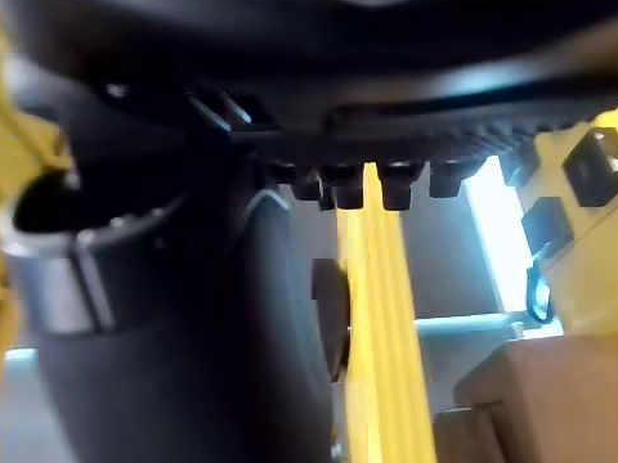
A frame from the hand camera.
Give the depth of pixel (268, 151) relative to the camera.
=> Estimated at 2.7 in.
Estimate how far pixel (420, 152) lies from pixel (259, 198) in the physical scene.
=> Straight line: 1.2 in.
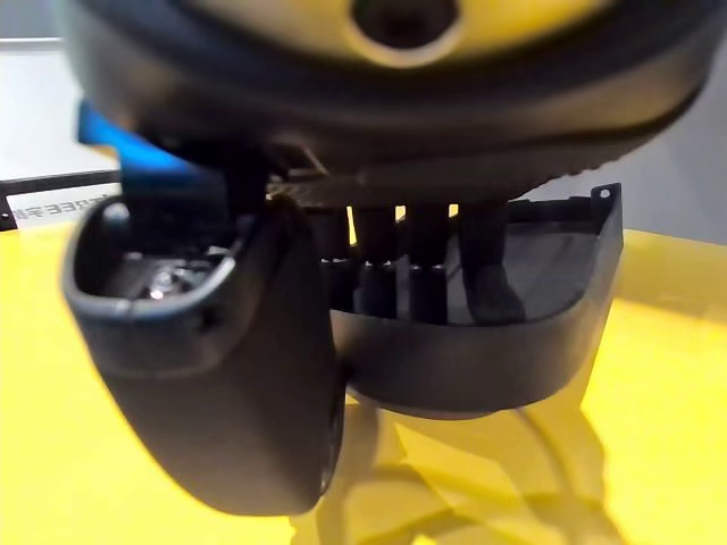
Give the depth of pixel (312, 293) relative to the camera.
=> Estimated at 2.7 in.
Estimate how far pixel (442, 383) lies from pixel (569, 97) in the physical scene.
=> Straight line: 2.7 in.
